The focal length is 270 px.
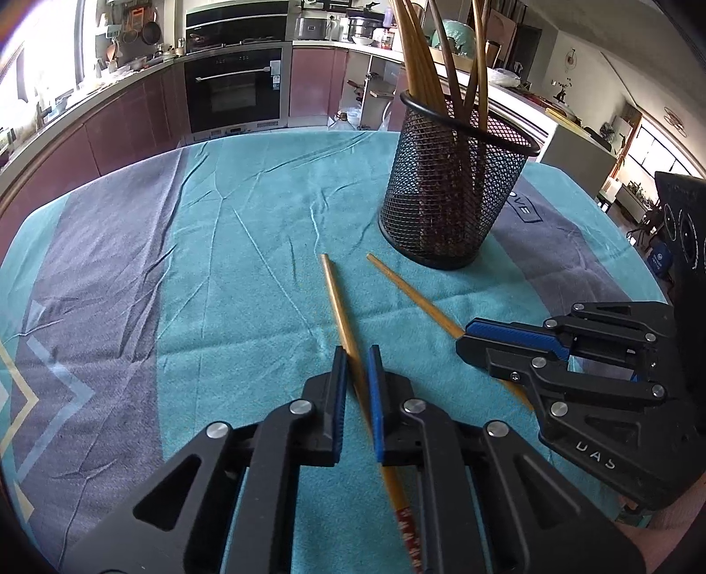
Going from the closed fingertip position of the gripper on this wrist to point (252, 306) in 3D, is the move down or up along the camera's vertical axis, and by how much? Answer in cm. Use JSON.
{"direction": "up", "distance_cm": 2.3}

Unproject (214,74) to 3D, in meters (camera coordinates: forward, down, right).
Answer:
(1.355, -1.567, -1.053)

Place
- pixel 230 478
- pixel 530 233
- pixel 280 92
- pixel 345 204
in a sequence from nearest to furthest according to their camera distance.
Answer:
pixel 230 478 → pixel 345 204 → pixel 530 233 → pixel 280 92

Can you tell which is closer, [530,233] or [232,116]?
[530,233]

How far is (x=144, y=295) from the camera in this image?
5.06 inches

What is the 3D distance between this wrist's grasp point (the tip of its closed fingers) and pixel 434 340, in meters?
0.045

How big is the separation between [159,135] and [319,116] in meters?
1.347

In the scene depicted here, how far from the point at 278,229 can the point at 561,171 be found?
55.5 centimetres

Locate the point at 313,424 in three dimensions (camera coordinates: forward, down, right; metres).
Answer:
(0.075, 0.043, -0.013)

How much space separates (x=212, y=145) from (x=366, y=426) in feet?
0.925

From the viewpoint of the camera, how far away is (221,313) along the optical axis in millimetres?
133

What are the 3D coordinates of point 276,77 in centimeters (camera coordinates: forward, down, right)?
(157.9, -160.5, -61.8)

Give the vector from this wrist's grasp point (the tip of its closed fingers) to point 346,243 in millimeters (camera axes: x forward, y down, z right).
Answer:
(48, -62, -6)

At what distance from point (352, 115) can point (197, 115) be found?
124.6 centimetres

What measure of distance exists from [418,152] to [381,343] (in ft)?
0.343

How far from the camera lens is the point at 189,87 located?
134.1 centimetres

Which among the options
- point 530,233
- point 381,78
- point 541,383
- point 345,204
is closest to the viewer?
point 541,383

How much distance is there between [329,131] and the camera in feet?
0.895

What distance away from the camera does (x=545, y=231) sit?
23.5 cm

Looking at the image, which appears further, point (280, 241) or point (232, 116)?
point (232, 116)

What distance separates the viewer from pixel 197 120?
160.6 cm

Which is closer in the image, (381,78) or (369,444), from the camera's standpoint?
(369,444)

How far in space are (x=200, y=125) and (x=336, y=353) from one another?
2.374 metres

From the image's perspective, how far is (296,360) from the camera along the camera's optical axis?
126 mm

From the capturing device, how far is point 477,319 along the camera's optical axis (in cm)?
13.8

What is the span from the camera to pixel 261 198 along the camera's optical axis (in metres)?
0.195

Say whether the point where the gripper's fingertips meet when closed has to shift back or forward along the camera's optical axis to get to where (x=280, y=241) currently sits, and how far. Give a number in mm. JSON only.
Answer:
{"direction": "forward", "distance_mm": 40}
